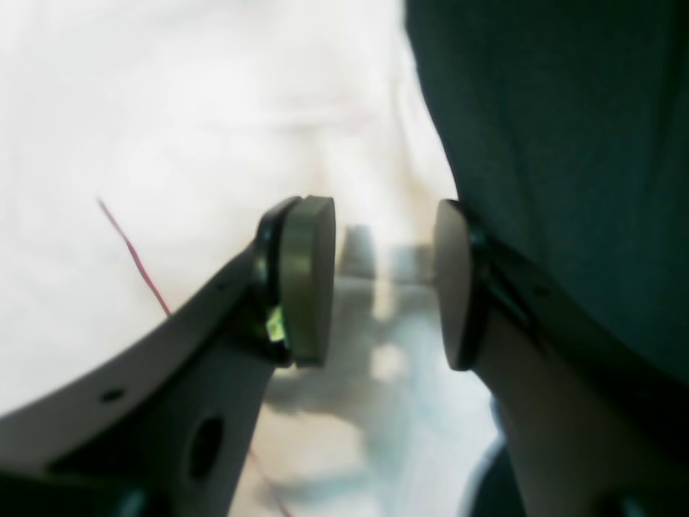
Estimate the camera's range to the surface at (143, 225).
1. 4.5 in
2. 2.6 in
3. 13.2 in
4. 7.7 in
4
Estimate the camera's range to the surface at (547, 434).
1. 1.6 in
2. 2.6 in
2
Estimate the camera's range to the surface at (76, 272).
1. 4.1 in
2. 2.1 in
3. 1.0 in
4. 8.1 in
4
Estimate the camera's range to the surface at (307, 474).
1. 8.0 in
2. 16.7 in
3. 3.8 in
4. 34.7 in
1
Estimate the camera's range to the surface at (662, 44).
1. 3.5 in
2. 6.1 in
2
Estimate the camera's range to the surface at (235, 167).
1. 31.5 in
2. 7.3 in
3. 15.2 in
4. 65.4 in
2
